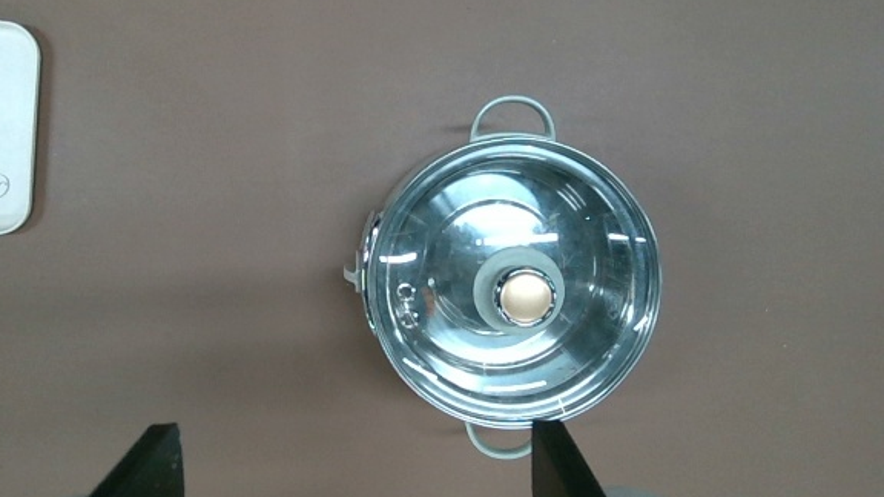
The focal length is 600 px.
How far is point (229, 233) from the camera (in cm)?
61.8
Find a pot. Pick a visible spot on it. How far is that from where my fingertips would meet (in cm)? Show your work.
Where the fingertips would meet: pixel (357, 431), depth ≈ 16.4 cm
Pot: pixel (507, 275), depth ≈ 44.0 cm
Forward = object depth - fingertip depth = 44.0 - 16.4 = 27.6 cm
Right of the fingertips ≈ 9.2 cm
Down from the fingertips ≈ -1.6 cm
Distance = √(forward² + right² + down²) = √(27.6² + 9.2² + (-1.6)²) = 29.1 cm
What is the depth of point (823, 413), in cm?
61.9
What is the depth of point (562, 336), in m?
0.563
